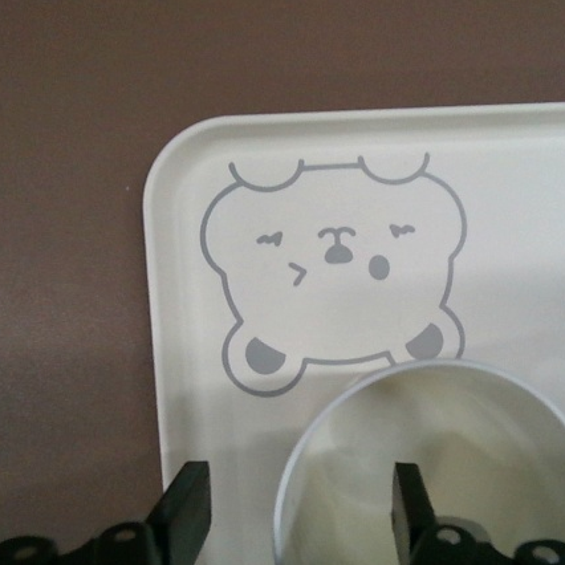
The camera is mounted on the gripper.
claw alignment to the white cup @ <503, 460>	0.070m right and 0.009m up.
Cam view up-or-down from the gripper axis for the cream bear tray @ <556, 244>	Up.
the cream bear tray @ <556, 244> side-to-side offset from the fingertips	0.101m right.
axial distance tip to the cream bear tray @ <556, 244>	0.051m.
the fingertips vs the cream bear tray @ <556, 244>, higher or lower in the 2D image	Lower.
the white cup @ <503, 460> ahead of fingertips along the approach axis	0.014m.
